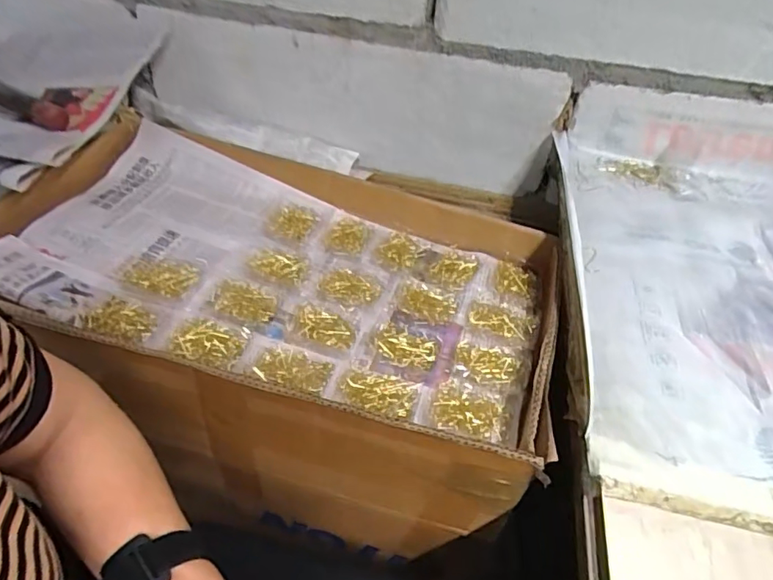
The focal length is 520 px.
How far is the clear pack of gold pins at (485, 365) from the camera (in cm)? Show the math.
Edges: (452, 358), (526, 371)
Actual size: about 7.3 cm
Size in the image = sqrt((526 - 452)^2 + (371 - 358)^2) = 75 px
Distance from the camera = focal length * actual size / size in the image = 520 * 7.3 / 75 = 50.6 cm
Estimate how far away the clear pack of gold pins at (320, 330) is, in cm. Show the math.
Edges: (294, 316), (355, 339)
Actual size: about 6.6 cm
Size in the image = sqrt((355 - 294)^2 + (339 - 316)^2) = 65 px
Distance from the camera = focal length * actual size / size in the image = 520 * 6.6 / 65 = 52.8 cm
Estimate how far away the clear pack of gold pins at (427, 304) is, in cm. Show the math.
Edges: (397, 292), (457, 313)
Actual size: about 6.9 cm
Size in the image = sqrt((457 - 397)^2 + (313 - 292)^2) = 64 px
Distance from the camera = focal length * actual size / size in the image = 520 * 6.9 / 64 = 56.1 cm
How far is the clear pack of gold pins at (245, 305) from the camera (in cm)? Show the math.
Edges: (215, 291), (275, 315)
Actual size: about 6.6 cm
Size in the image = sqrt((275 - 215)^2 + (315 - 291)^2) = 65 px
Distance from the camera = focal length * actual size / size in the image = 520 * 6.6 / 65 = 52.8 cm
